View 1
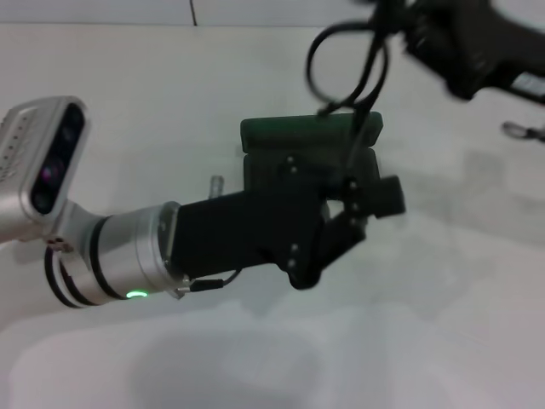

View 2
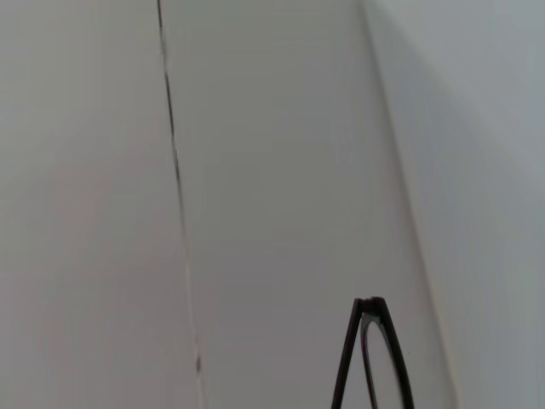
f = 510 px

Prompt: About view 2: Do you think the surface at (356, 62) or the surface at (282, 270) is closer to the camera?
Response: the surface at (282, 270)

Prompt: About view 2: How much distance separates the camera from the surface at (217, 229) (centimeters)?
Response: 67.4 centimeters

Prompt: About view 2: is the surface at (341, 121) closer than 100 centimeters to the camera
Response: yep

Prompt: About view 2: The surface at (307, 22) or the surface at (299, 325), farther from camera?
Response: the surface at (307, 22)

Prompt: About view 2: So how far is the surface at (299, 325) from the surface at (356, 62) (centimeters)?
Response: 39.9 centimeters

